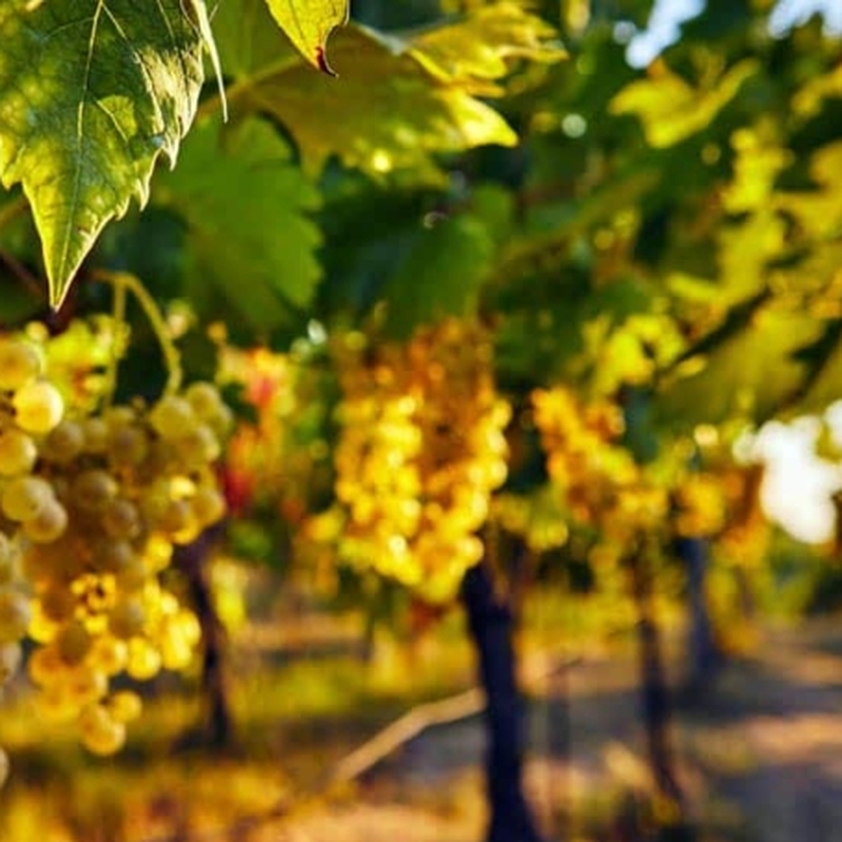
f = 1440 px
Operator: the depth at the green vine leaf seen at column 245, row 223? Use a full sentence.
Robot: In this image, the depth of the green vine leaf seen at column 245, row 223 is roughly 0.683 metres.
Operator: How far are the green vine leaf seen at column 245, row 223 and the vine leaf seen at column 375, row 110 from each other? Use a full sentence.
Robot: The distance separating the green vine leaf seen at column 245, row 223 and the vine leaf seen at column 375, row 110 is roughly 0.118 metres.
